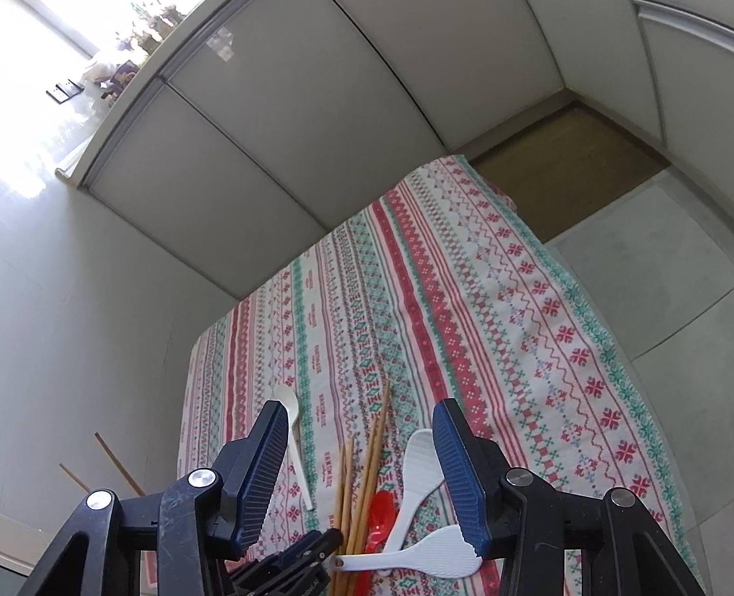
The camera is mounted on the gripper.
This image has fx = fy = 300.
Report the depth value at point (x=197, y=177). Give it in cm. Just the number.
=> 74.1
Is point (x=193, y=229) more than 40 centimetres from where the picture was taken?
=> yep
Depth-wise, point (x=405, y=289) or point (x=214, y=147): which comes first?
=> point (x=405, y=289)
